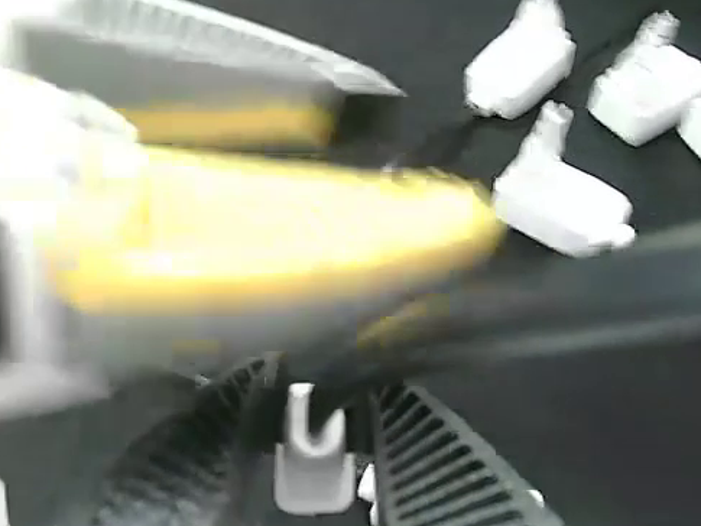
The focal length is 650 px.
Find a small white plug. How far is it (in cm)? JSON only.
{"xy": [314, 461], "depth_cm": 11.4}
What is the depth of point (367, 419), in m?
0.11
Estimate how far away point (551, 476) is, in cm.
21.7
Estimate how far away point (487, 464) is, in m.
0.10
